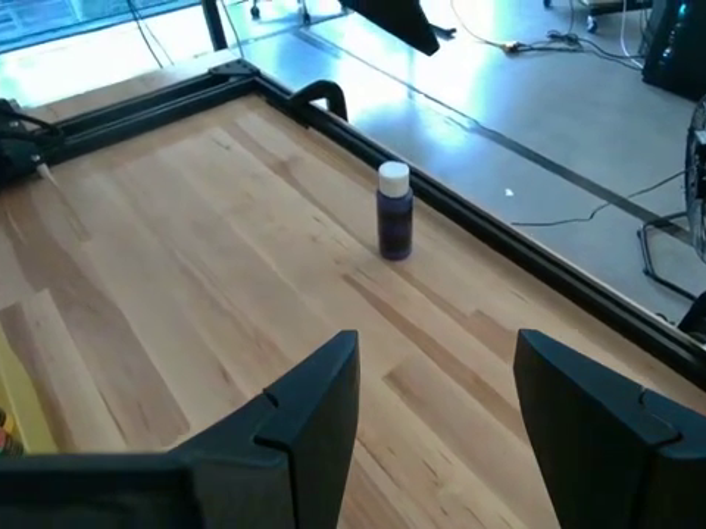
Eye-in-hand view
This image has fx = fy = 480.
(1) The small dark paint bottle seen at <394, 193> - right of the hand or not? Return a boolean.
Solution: False
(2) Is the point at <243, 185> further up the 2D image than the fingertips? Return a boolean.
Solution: True.
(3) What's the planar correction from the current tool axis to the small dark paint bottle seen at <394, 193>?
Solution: 0.016 m left; 0.035 m down.
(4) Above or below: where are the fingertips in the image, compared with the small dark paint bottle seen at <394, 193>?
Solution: Below.
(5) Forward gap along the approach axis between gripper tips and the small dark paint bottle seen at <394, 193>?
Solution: About 0.326 m.
